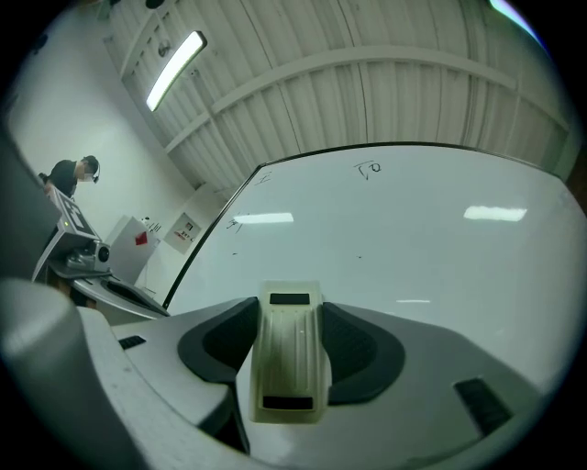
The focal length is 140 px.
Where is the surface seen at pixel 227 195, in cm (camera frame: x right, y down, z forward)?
(-125.5, -72.8, 239.9)

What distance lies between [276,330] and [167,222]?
2.560 m

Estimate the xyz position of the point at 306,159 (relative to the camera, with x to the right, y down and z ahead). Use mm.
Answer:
(33, -195, 336)

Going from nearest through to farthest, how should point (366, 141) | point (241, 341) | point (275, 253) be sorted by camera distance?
point (241, 341)
point (275, 253)
point (366, 141)

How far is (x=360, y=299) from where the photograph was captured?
11.1 centimetres

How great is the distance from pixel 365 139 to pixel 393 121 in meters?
0.322

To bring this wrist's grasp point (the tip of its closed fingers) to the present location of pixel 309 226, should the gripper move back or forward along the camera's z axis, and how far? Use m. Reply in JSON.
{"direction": "forward", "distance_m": 0.081}

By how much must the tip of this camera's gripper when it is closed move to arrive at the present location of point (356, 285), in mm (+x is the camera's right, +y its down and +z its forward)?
(66, -5, 14)

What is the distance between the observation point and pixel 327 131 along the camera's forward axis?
118.2 centimetres

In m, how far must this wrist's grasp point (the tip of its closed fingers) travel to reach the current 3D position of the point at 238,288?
0.085

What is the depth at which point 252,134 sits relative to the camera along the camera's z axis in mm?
1404

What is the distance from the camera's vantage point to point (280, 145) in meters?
1.447

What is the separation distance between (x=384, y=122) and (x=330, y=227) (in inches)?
58.51

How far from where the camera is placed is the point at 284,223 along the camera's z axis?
20.8 centimetres

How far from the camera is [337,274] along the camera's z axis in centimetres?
13.3

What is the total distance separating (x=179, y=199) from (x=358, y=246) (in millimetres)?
2694

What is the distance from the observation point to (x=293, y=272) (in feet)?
0.500

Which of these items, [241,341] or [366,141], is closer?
[241,341]

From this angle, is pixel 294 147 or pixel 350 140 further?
pixel 294 147

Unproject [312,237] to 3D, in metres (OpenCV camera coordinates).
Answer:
(0.023, 0.004, 0.174)

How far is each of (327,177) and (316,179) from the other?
21 mm

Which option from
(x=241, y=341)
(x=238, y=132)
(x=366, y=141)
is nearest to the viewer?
(x=241, y=341)

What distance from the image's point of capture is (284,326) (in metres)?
0.090

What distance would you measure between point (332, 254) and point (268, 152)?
5.849 feet

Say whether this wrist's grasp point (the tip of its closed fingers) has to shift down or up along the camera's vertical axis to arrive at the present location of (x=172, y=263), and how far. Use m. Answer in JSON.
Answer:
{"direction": "down", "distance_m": 0.420}

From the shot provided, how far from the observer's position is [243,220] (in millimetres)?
252

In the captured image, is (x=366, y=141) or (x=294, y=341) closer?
(x=294, y=341)
